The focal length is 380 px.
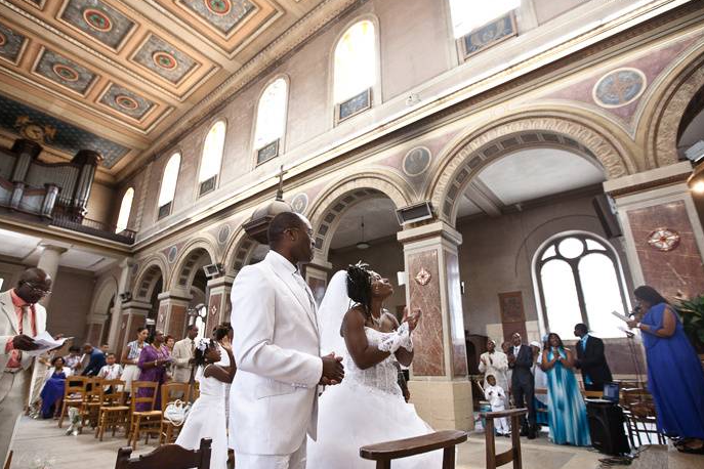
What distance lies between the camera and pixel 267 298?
1475mm

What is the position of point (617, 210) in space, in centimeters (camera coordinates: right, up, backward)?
(331, 30, -487)

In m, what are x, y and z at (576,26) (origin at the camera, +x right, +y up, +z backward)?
(3.36, 3.12, -5.88)

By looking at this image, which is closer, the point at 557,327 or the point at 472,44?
the point at 472,44

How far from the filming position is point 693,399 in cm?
333

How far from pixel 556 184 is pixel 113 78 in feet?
45.3

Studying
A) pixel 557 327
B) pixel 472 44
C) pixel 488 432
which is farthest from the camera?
pixel 557 327

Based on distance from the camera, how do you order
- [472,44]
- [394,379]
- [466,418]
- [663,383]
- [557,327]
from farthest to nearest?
[557,327], [472,44], [466,418], [663,383], [394,379]

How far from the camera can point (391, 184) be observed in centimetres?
719

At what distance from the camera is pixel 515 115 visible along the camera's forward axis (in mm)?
6043

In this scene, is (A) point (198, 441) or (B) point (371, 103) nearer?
(A) point (198, 441)

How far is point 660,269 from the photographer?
4.40 meters

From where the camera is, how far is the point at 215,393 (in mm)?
3644

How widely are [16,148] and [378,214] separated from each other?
13212mm

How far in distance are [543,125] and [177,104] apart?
12.1m

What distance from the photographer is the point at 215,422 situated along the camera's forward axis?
11.5 feet

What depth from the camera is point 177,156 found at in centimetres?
1396

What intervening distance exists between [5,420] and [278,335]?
2353 millimetres

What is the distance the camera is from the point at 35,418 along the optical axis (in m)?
7.45

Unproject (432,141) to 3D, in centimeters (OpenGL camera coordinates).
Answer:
(144, 166, -691)

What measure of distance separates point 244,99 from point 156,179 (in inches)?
215

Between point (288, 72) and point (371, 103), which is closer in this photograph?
point (371, 103)

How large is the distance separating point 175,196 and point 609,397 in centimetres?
1302
